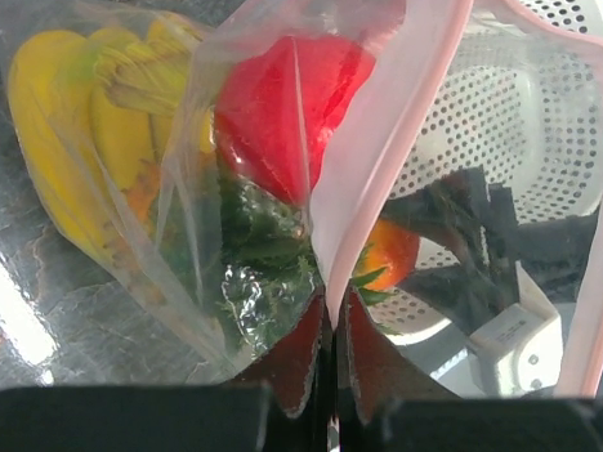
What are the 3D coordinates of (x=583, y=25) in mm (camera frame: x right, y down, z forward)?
(270, -194, 464)

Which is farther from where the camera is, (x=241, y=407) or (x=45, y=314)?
(x=45, y=314)

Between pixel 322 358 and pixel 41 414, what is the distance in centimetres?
6.3

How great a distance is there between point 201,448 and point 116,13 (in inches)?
14.08

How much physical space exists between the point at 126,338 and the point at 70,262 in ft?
0.23

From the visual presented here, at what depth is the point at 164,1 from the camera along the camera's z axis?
35.0cm

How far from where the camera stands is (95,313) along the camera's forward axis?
368 millimetres

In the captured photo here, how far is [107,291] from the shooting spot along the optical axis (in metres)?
0.37

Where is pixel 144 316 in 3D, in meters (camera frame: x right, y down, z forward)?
(-0.116, 0.067, 0.386)

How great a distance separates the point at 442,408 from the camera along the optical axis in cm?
3.2

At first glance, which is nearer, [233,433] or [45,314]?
[233,433]

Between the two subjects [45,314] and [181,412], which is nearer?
[181,412]

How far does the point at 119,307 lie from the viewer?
0.38 metres

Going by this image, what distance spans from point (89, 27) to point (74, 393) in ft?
1.12

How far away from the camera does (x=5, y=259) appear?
335 mm

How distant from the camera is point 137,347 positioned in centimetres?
38.8

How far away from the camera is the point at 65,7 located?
32.3cm

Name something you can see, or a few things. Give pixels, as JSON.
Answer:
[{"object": "pineapple", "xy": [237, 271]}, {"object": "red apple", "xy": [289, 102]}]
